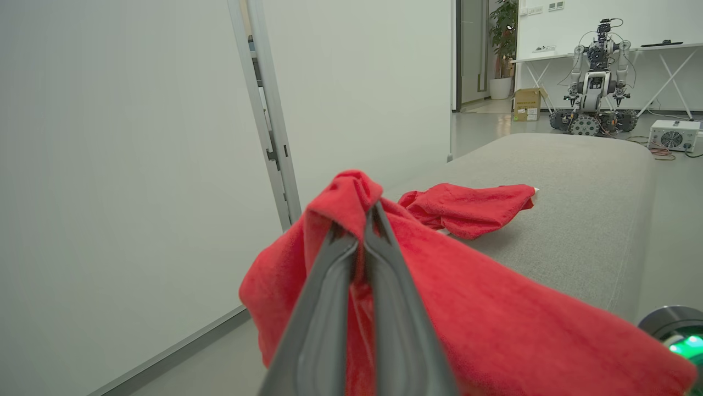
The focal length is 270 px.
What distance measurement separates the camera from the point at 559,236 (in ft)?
1.522

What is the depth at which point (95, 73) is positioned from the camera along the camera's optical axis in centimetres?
50.1

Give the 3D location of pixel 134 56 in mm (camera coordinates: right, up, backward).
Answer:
(-462, 322, -535)

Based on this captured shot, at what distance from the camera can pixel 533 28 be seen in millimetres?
2933

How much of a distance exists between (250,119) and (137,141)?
271mm

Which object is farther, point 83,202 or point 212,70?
point 212,70

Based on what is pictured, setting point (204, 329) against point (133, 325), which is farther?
point (204, 329)

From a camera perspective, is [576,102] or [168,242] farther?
[576,102]

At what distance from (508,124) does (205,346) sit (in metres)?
3.411

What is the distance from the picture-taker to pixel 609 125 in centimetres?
215.7

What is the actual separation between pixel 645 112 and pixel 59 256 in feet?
13.777

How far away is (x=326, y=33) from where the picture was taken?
0.810 meters

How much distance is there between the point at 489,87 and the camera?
4253 mm

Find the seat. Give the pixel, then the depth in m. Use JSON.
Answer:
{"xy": [582, 187], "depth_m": 0.614}

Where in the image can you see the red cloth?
(483, 319)

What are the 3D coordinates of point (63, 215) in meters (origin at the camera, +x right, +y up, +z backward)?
(-0.596, -0.014, -0.513)

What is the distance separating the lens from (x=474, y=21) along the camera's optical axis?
142.70 inches

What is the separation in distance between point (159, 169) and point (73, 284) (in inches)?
12.16

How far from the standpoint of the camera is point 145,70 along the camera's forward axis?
1.815ft
